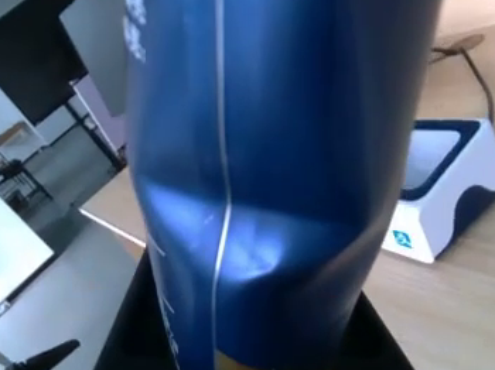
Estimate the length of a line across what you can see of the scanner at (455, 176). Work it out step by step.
Real span ≈ 12.2 cm
Opposite edges: (434, 260), (471, 119)
Span in the image = √((471 - 434)² + (260 - 119)²) = 146 px
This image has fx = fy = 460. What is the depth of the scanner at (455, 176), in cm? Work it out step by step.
Distance = focal length · real span / span in the image = 460 · 12.2 / 146 = 38.4 cm
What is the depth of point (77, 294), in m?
3.33
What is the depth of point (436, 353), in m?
0.33
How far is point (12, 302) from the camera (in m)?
3.88
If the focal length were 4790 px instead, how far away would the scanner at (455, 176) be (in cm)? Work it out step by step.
Distance = focal length · real span / span in the image = 4790 · 12.2 / 146 = 400.3 cm
